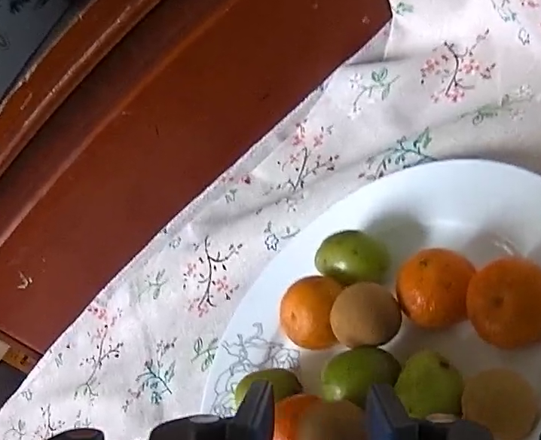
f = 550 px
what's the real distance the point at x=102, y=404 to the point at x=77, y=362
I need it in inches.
2.7 inches

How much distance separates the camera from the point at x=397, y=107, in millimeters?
333 millimeters

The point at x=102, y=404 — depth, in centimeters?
36.9 centimeters

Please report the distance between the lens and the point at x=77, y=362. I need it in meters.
0.426 meters

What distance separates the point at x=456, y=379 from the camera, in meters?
0.186 meters

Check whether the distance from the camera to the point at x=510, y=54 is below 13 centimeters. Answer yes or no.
No

